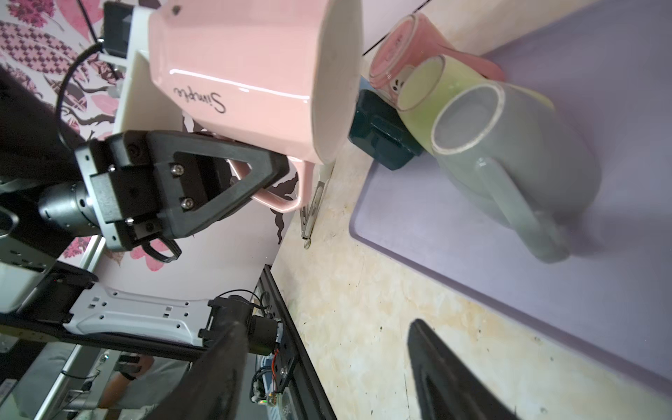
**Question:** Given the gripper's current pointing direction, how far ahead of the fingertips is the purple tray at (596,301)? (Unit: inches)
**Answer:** 1.9 in in the pointing direction.

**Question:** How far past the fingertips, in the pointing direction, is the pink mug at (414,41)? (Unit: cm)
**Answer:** The pink mug at (414,41): 23.7 cm.

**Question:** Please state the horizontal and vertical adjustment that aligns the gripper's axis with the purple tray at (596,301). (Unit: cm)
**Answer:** Move the gripper 17.2 cm right and 3.3 cm down.

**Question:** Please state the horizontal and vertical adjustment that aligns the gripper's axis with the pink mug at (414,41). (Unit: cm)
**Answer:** Aligning the claw with the pink mug at (414,41) in the tool frame takes 9.1 cm right and 11.9 cm up.

